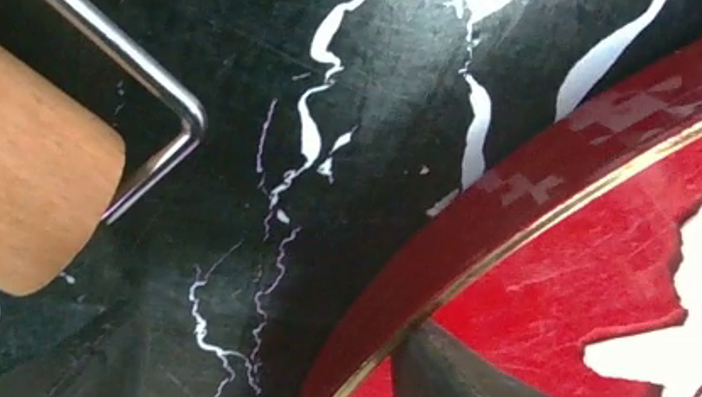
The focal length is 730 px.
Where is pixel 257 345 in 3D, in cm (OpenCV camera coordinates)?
(-2.2, 3.4, 16.6)

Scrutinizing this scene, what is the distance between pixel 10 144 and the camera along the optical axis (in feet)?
0.31

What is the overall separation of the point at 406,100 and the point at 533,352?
81 mm

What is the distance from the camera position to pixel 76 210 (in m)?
0.10

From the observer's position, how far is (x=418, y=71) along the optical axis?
12.8 cm

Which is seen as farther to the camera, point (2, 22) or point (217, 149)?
point (217, 149)

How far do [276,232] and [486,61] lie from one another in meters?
0.05

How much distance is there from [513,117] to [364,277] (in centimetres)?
4.6

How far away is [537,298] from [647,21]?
6.6 centimetres

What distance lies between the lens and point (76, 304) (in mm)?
149

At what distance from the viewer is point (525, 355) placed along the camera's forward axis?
0.18 meters

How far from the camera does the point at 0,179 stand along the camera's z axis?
3.68 inches

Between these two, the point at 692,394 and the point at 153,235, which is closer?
the point at 153,235

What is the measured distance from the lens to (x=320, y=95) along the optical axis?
0.13 meters

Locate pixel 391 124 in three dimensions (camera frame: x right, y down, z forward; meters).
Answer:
(0.007, -0.013, 0.134)

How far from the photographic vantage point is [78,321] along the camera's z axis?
151mm

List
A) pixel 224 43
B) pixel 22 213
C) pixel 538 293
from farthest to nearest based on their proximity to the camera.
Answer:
pixel 538 293
pixel 224 43
pixel 22 213

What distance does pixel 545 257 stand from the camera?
0.16m

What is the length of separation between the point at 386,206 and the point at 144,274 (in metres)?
0.05

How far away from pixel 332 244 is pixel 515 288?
0.144 feet

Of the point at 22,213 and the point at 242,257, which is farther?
the point at 242,257

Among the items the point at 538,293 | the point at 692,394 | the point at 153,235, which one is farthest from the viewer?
the point at 692,394

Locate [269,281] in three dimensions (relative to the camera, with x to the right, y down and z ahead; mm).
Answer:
(-17, 18, 153)
